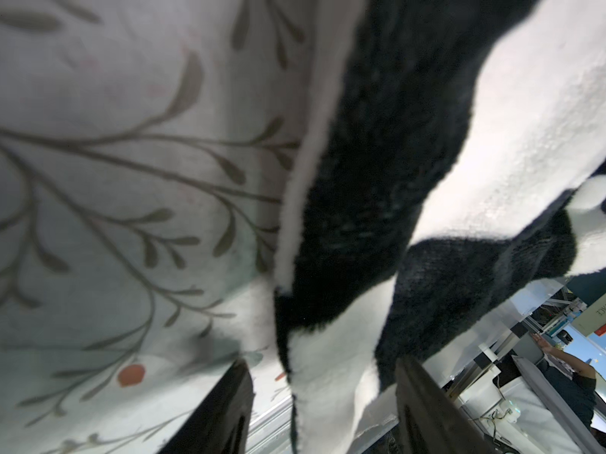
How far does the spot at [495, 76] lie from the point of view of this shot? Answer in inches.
2.2 in.
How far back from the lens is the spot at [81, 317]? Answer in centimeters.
6.2 cm.
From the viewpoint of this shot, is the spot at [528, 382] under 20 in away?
No.
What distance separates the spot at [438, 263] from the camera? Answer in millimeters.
96 mm.
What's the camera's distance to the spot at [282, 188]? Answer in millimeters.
66 mm.
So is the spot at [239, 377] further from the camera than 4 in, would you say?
No.
